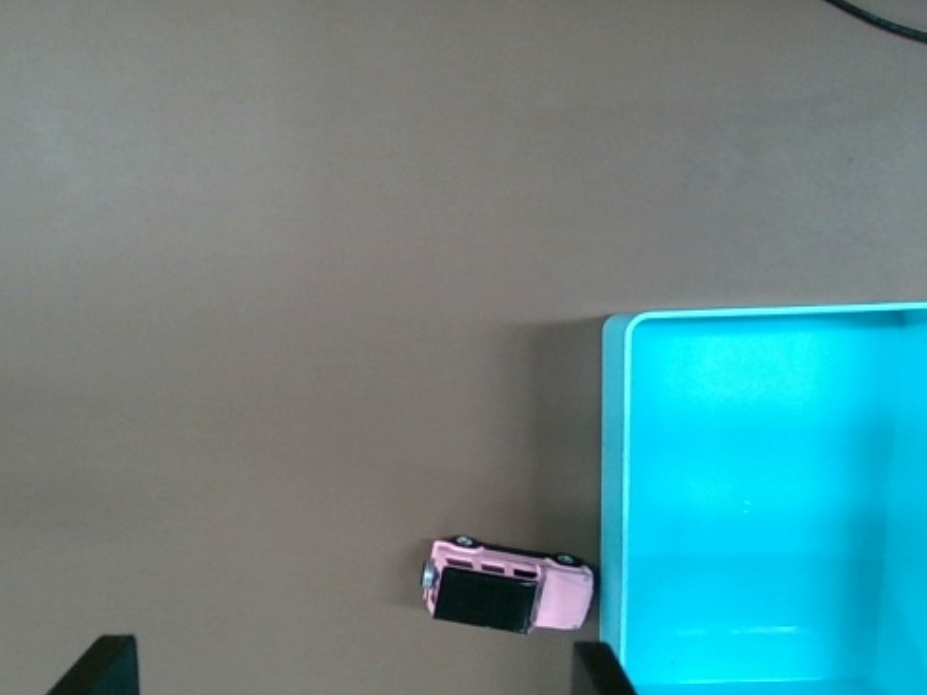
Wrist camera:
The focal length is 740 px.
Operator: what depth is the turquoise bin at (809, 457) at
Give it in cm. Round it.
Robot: 55 cm
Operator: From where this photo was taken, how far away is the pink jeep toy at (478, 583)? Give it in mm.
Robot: 533 mm
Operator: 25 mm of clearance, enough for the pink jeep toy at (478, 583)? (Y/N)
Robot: N
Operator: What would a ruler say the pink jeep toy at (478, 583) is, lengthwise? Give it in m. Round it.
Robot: 0.13 m
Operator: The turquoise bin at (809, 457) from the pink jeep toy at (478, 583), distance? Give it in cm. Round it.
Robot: 27 cm
